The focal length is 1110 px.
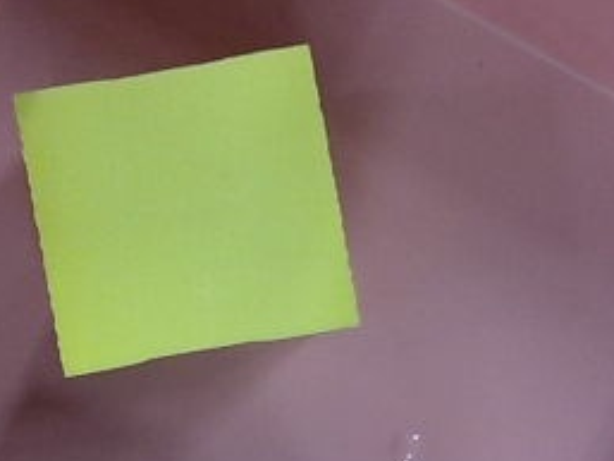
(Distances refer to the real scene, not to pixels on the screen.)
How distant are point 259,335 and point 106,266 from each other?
3.5cm

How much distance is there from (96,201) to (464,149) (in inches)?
4.33

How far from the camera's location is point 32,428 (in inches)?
11.37

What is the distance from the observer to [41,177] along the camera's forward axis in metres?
0.232

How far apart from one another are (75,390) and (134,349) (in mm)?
66

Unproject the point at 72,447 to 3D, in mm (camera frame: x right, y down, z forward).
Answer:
(-62, 57, 289)

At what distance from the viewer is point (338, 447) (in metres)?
0.294

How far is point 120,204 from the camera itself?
233 mm

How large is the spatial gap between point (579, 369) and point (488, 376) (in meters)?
0.025

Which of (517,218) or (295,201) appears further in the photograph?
(517,218)

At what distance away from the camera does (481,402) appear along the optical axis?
29.6 centimetres

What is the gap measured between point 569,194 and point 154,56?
117 mm

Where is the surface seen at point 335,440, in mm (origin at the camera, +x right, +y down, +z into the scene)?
(8, 56, 294)

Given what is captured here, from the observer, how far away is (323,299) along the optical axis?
235 mm

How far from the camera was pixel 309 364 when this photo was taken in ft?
0.965

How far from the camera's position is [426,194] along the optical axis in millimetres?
298

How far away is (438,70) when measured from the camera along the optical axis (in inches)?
11.77

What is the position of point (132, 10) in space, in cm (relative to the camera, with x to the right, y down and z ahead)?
(-4.6, -5.8, 29.4)

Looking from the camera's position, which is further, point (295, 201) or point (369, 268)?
point (369, 268)

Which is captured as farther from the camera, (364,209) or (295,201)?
(364,209)

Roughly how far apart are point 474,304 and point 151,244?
10.2cm
